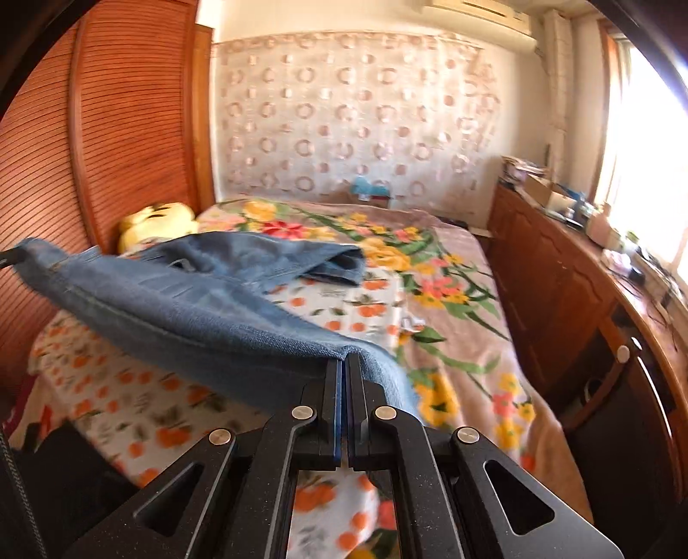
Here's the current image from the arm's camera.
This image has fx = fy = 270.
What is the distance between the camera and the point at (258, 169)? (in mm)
2029mm.
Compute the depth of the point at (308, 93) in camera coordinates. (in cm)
161.7cm.
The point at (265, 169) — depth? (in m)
2.030m.
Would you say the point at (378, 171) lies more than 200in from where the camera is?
Nope.
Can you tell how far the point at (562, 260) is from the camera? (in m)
1.021m.
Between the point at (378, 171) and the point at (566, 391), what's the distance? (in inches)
74.5in.
